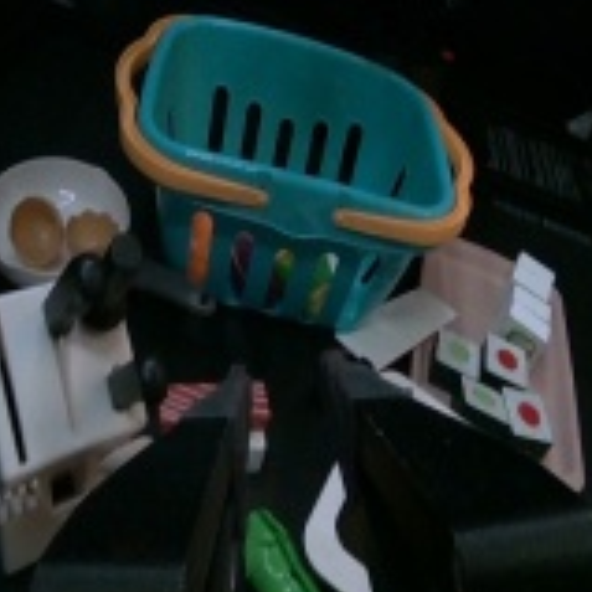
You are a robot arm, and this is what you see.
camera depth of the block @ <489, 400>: 48.8 cm
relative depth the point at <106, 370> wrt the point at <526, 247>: -39.1 cm
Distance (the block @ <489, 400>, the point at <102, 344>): 32.9 cm
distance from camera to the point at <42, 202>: 44.3 cm
